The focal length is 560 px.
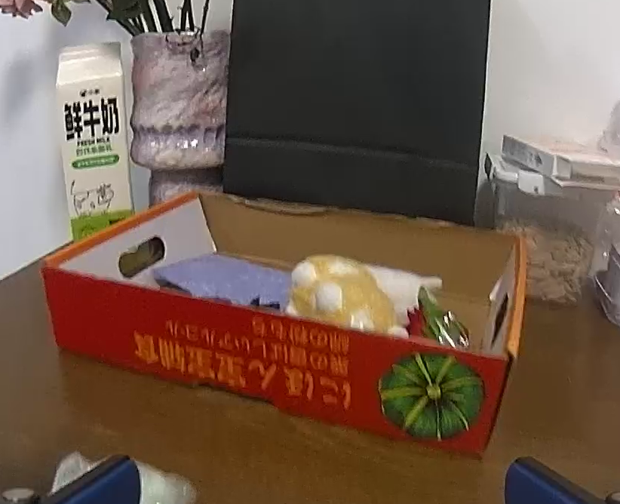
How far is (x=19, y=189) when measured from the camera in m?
0.81

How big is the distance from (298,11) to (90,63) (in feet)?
0.74

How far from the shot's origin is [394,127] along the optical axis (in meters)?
0.51

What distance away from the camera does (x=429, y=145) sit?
0.50 m

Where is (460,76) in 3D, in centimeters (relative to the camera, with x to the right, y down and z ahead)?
(12.9, -15.7, 46.4)

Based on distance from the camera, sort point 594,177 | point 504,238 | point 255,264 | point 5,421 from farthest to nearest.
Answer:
1. point 255,264
2. point 504,238
3. point 594,177
4. point 5,421

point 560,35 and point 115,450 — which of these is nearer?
point 115,450

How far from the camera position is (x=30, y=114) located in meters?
0.76

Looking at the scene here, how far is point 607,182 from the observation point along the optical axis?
0.43 metres

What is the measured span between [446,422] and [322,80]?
34.6cm

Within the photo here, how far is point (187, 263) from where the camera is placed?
1.689 feet

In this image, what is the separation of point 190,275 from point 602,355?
0.36 m

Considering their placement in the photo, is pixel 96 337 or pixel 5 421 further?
pixel 96 337

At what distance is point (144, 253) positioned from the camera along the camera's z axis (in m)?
0.49

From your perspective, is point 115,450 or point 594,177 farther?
point 594,177

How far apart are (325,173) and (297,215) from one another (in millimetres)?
49

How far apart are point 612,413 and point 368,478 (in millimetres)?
189

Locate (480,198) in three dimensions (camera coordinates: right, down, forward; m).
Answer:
(0.162, -0.054, 0.520)

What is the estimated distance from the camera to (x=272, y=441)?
1.023ft

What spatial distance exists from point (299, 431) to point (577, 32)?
1.623ft

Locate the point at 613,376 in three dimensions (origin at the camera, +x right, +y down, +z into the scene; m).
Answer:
(0.236, 0.091, 0.382)

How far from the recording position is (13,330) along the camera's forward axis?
1.418 ft

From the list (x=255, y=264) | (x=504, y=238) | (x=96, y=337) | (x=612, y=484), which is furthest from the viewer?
(x=255, y=264)
